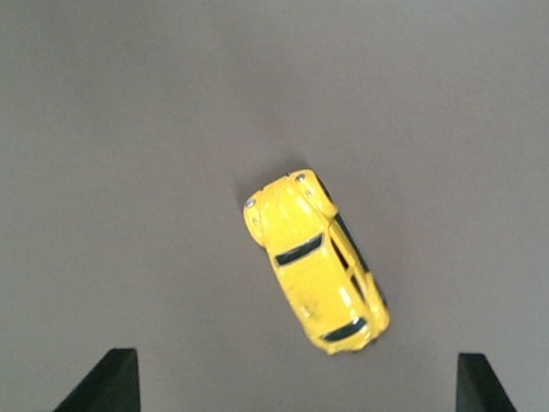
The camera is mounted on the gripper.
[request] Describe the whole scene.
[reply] A small toy car with dark windows sits alone on a plain grey surface, seen from above. Two dark gripper fingers are partly visible at the bottom left and bottom right edges of the view.
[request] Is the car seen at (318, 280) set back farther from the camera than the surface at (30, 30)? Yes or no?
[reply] No
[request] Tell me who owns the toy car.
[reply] I can't tell who owns the toy car from a photo.
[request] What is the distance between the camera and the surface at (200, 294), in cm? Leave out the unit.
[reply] 33.5
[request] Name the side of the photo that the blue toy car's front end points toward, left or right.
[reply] The toy car is yellow, not blue; its front points up and left.
